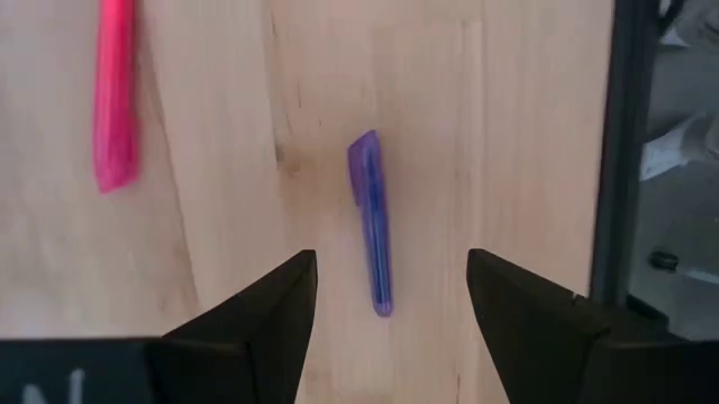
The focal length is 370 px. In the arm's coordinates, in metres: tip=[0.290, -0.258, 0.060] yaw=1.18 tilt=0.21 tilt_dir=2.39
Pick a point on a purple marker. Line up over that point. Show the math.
Purple marker: pixel (372, 219)
Going straight down, the gripper lands at: (375, 227)
Gap right in the picture ~ -0.002 m
Gap up in the picture ~ 0.004 m
Picture right, in the arm's axes = (cos(yaw), sin(yaw)) = (cos(1.18), sin(1.18)) = (0.381, 0.925)
Picture up, in the arm's axes = (-sin(yaw), cos(yaw)) = (-0.925, 0.381)
Move = gap right * picture right + gap up * picture up = -0.002 * (0.381, 0.925) + 0.004 * (-0.925, 0.381) = (-0.004, 0.000) m
New position = tip + move = (0.290, -0.258) + (-0.004, 0.000) = (0.286, -0.258) m
Length of the move = sqrt((-0.004)**2 + 0.000**2) = 0.004 m
Already lined up (within 0.02 m)? 0.004 < 0.02, so yes
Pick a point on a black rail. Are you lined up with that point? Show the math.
Black rail: pixel (629, 170)
Going straight down, the gripper lands at: (375, 227)
Gap right in the picture ~ 0.121 m
Gap up in the picture ~ 0.026 m
Picture right, in the arm's axes = (cos(yaw), sin(yaw)) = (cos(1.18), sin(1.18)) = (0.381, 0.925)
Picture up, in the arm's axes = (-sin(yaw), cos(yaw)) = (-0.925, 0.381)
Move = gap right * picture right + gap up * picture up = 0.121 * (0.381, 0.925) + 0.026 * (-0.925, 0.381) = (0.022, 0.122) m
New position = tip + move = (0.290, -0.258) + (0.022, 0.122) = (0.312, -0.136) m
Length of the move = sqrt(0.022**2 + 0.122**2) = 0.124 m
Lined up (within 0.02 m)? 0.124 >= 0.02, so no
